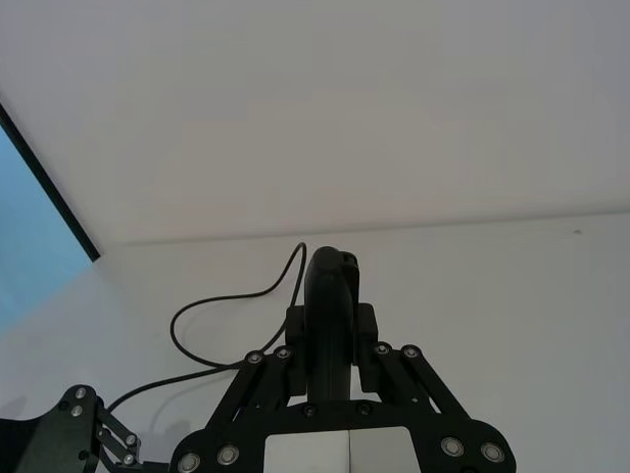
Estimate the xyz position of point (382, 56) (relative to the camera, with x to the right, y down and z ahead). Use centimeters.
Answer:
(7.8, -21.0, 46.8)

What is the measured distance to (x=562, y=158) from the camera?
0.49 m

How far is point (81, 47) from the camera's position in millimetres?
568

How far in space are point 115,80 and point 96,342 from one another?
0.39 metres

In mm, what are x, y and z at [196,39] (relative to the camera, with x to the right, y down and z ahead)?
(-153, -255, 513)

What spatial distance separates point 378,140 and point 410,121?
1.94 inches

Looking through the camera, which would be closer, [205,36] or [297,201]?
[205,36]

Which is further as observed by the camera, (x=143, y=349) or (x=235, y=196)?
(x=235, y=196)

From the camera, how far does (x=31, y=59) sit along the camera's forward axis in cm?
60.7

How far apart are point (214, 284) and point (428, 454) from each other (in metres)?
0.55

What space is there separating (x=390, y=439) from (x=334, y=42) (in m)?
0.46

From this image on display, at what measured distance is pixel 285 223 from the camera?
0.67 m

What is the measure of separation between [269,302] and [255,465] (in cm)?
45.6

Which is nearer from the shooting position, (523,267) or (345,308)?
(345,308)

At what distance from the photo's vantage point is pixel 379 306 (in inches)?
19.08

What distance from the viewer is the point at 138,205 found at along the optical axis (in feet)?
2.42

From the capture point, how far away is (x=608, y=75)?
424mm

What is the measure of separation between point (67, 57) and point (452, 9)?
53.9 cm

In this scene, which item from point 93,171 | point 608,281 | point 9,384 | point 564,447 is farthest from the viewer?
point 93,171

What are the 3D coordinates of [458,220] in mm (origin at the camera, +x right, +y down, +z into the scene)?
(204, -23, 574)

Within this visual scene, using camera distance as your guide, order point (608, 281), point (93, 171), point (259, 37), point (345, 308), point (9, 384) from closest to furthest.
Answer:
point (345, 308)
point (608, 281)
point (259, 37)
point (9, 384)
point (93, 171)

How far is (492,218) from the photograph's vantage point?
55.7 cm

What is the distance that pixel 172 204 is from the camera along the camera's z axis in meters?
0.71
